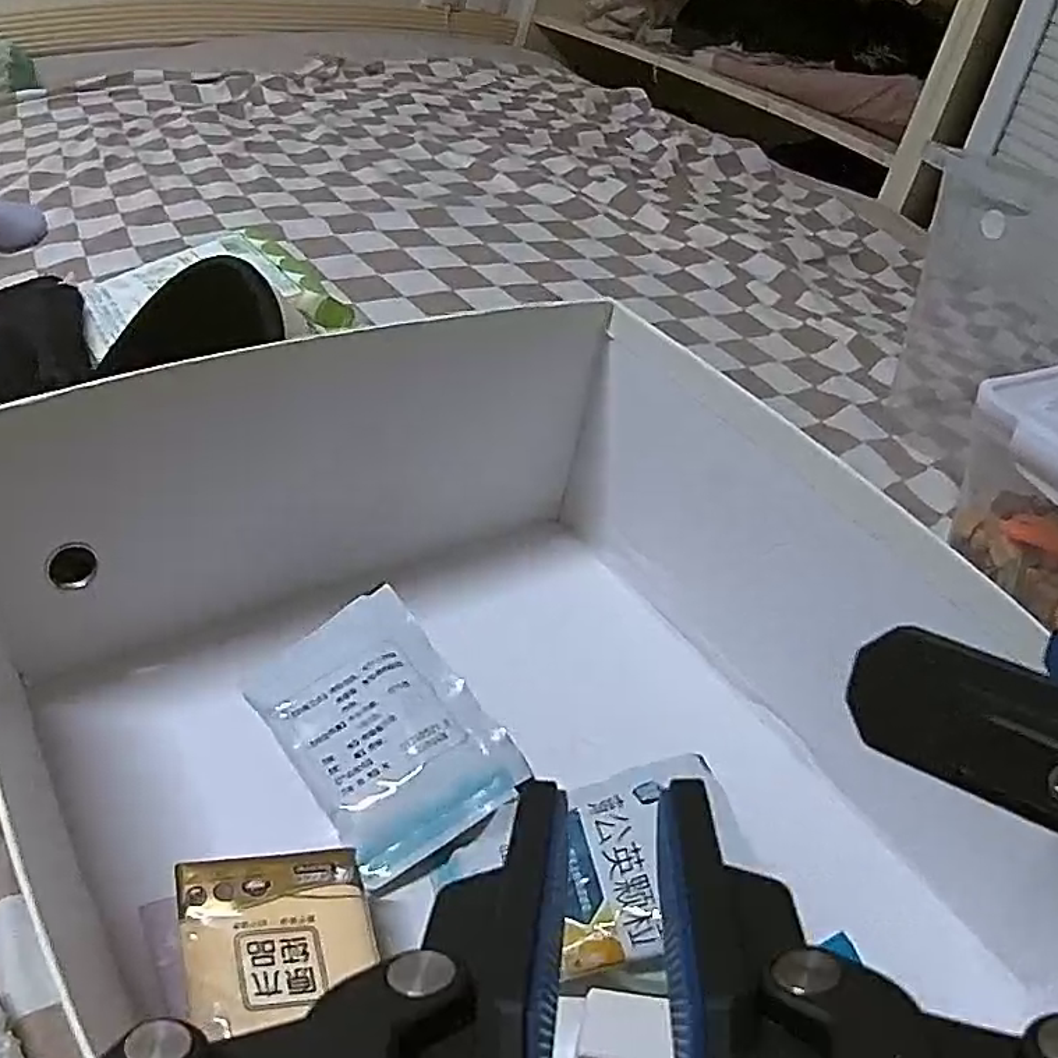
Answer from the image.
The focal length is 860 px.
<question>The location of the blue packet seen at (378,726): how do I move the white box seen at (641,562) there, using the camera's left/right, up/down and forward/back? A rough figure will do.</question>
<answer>Left: 0.09 m / down: 0.06 m / back: 0.10 m</answer>
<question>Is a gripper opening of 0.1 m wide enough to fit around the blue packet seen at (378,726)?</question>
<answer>Yes</answer>
